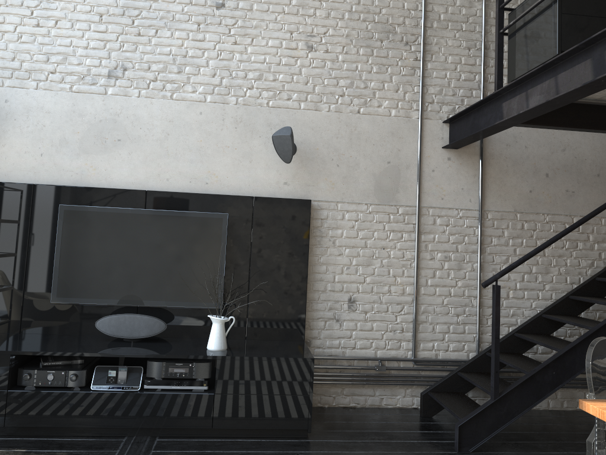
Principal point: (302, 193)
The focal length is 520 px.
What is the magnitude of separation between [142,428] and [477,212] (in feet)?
10.5

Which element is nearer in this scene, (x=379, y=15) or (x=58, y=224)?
(x=58, y=224)

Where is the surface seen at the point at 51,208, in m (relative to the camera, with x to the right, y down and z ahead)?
(-2.00, 0.12, 4.17)

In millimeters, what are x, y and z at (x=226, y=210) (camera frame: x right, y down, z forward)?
(-633, 142, 4327)

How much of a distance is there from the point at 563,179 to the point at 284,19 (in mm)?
2912

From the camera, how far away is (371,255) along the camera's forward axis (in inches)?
178

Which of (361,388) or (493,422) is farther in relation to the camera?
(361,388)

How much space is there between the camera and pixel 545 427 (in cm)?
414

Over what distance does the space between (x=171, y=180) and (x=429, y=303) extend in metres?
2.45

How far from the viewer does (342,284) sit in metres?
4.49

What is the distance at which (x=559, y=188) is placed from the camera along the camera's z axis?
478 centimetres

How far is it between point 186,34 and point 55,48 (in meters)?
1.08

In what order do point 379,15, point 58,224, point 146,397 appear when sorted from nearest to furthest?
point 146,397, point 58,224, point 379,15

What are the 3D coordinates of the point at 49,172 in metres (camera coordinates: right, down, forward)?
(-2.07, -0.17, 4.28)

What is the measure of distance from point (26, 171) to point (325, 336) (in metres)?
2.80

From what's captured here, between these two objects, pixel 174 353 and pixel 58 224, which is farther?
pixel 58 224

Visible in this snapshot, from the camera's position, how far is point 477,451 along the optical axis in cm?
358

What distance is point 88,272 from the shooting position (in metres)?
4.10

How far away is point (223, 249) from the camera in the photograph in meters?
4.24

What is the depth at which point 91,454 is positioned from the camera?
128 inches

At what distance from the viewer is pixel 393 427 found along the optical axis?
156 inches

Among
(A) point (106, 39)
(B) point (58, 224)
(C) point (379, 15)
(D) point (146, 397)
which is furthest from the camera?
(C) point (379, 15)

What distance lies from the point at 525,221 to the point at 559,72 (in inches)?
78.2
